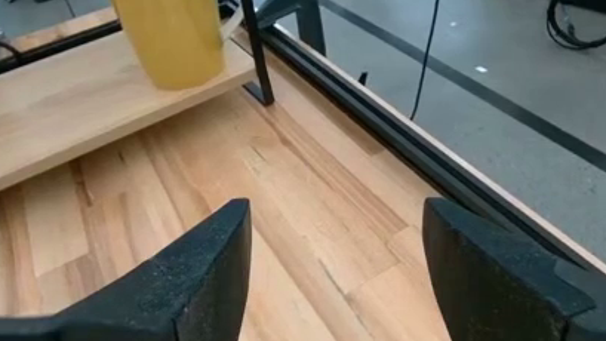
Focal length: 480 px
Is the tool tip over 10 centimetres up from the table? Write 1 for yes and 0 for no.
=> 1
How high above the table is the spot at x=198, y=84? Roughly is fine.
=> 5 centimetres
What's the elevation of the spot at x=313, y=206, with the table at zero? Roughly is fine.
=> 0 centimetres
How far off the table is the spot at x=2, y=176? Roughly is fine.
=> 5 centimetres
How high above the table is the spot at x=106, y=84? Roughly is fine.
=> 5 centimetres
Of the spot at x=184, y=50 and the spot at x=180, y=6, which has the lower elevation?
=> the spot at x=184, y=50
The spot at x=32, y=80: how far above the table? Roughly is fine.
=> 5 centimetres
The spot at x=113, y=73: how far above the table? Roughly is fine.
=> 5 centimetres
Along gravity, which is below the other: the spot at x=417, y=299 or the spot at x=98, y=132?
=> the spot at x=417, y=299
